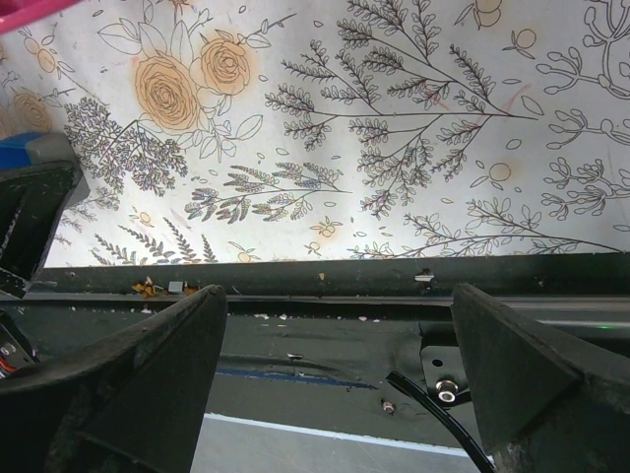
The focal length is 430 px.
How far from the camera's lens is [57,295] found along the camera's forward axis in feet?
1.34

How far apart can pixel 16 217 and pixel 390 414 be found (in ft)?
0.86

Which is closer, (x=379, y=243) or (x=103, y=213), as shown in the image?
(x=379, y=243)

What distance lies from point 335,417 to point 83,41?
0.29 meters

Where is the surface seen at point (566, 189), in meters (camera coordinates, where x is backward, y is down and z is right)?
(-0.179, -0.020, 0.110)

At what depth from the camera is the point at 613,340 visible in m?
0.21

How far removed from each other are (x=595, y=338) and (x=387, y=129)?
15.2cm

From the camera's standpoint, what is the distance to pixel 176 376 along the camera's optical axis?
0.351 ft

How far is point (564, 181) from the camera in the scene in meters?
0.18

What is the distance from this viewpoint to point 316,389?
31.5 cm

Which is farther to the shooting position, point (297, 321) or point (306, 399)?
point (306, 399)

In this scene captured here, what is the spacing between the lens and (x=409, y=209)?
0.21 m

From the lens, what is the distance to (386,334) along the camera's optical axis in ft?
0.86

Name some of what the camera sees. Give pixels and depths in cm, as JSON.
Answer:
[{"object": "black rail", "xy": [560, 277], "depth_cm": 21.8}]

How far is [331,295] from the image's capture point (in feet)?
0.95

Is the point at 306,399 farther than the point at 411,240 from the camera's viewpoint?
Yes

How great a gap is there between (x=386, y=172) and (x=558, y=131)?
7.6 centimetres

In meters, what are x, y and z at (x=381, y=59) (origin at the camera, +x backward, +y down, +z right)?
(-0.180, -0.075, 0.028)
